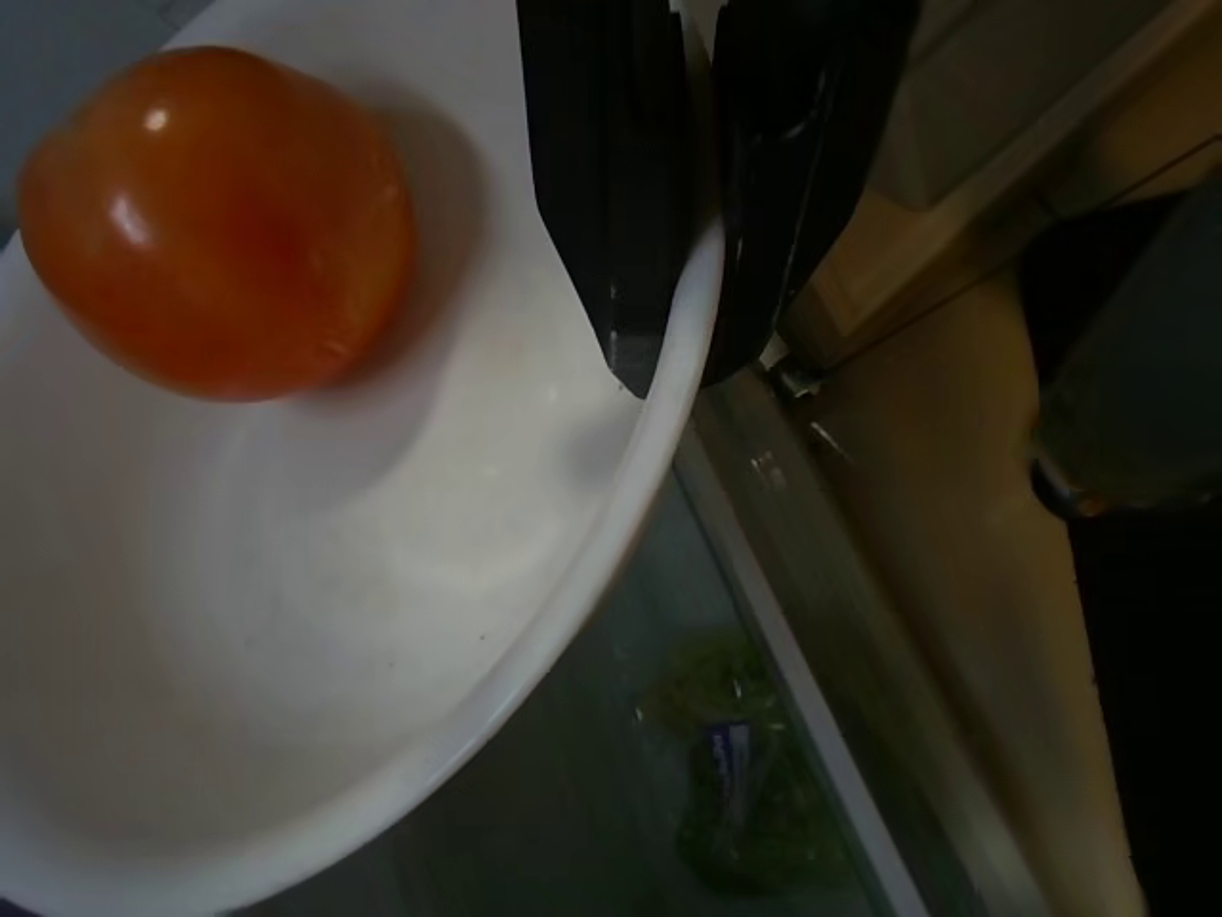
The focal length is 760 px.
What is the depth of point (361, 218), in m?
0.130
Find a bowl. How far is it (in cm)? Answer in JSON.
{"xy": [342, 633], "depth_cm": 13.8}
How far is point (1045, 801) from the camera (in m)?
0.547
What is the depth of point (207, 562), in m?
0.155
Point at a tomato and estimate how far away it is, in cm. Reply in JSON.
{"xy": [212, 220], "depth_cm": 11.1}
